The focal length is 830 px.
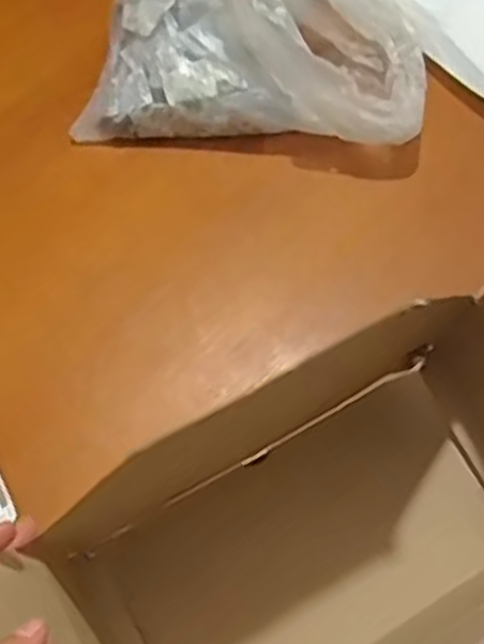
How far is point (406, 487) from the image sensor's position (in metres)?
0.55

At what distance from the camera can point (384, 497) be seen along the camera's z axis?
553mm

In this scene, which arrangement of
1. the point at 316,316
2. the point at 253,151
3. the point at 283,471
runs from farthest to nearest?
the point at 253,151 → the point at 316,316 → the point at 283,471

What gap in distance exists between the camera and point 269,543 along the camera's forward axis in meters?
0.55

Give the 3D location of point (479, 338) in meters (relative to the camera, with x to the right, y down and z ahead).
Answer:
(0.142, 0.010, 0.485)

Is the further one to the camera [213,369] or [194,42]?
[194,42]

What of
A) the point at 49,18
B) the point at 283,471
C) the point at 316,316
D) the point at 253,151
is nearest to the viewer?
the point at 283,471

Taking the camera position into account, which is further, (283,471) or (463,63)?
(463,63)

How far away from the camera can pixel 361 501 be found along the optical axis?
0.55 m

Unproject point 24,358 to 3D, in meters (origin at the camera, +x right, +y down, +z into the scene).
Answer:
(-0.155, 0.027, 0.611)

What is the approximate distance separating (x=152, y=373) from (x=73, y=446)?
0.245ft

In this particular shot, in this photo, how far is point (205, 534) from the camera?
543mm

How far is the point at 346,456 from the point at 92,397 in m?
0.18

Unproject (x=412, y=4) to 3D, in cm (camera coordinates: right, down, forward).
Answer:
(14.8, -27.3, 71.1)

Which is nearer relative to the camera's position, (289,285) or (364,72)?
(289,285)

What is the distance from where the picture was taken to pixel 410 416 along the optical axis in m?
0.56

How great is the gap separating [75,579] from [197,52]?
400 mm

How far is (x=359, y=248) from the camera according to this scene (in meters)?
0.65

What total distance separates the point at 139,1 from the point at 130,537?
0.42 metres

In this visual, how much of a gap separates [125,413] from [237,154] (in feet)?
0.78

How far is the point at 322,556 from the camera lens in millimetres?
544

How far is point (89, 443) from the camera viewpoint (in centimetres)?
57.4

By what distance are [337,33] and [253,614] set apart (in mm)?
461
